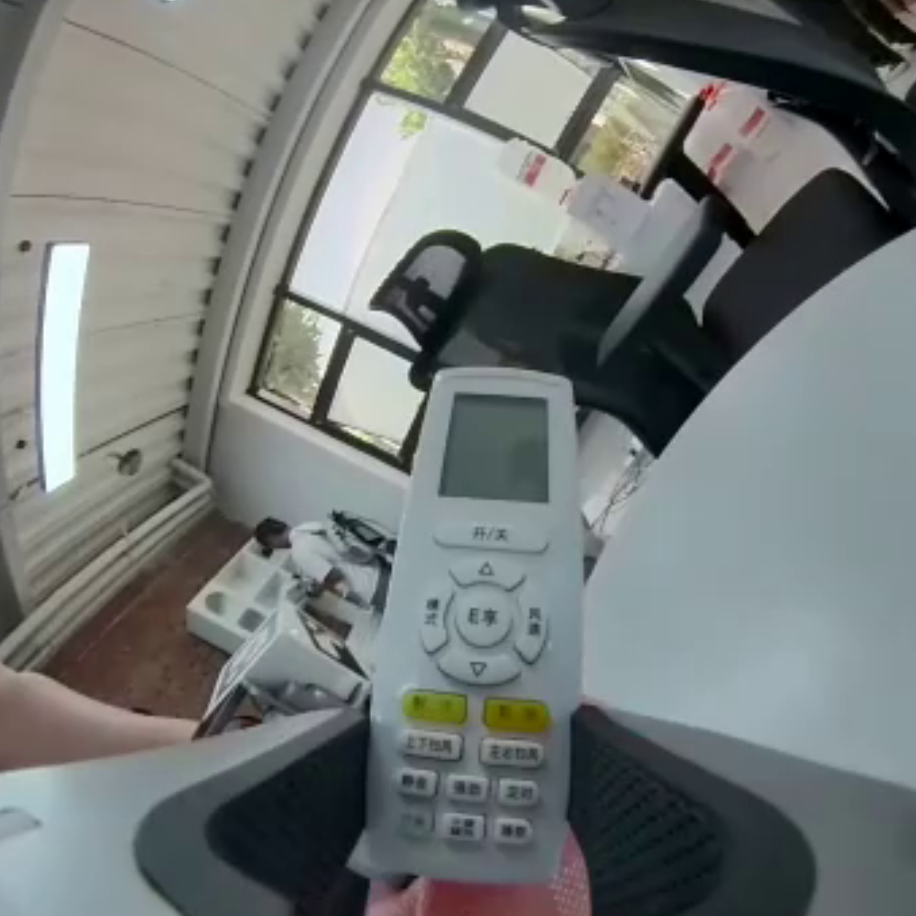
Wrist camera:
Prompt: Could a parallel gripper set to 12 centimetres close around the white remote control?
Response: Yes.

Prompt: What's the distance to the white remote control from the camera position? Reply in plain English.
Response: Depth: 9.4 centimetres.

